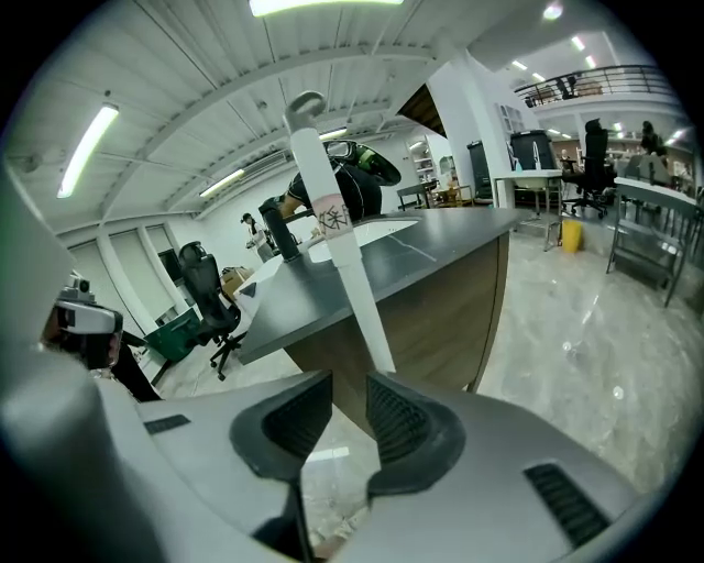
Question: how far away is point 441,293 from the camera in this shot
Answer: approximately 246 mm

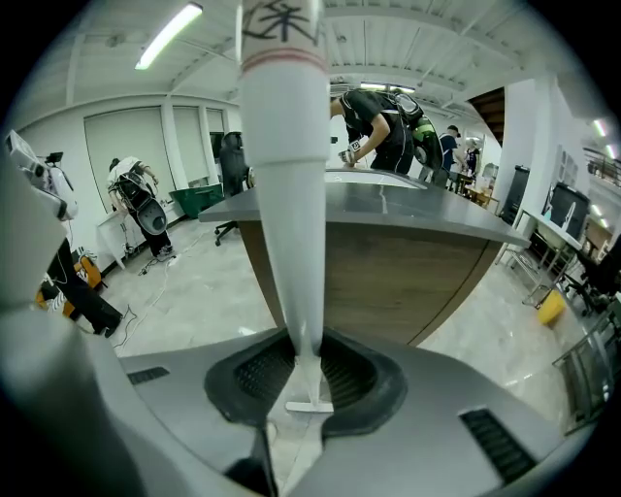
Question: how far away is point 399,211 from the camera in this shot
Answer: approximately 133 mm

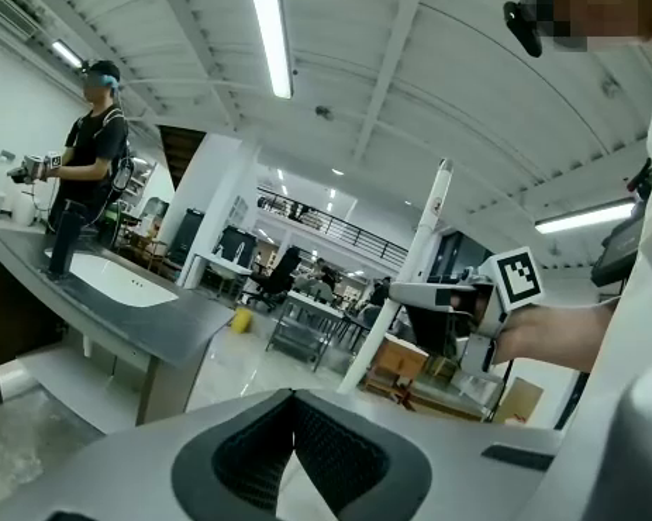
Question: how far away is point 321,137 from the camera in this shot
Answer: approximately 2700 mm

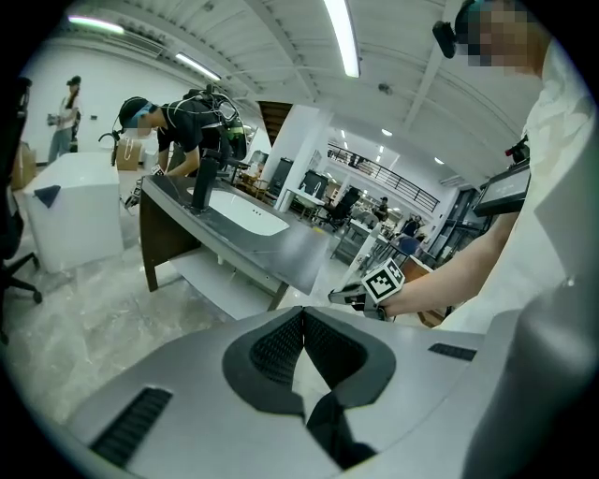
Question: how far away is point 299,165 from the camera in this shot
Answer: approximately 2588 mm

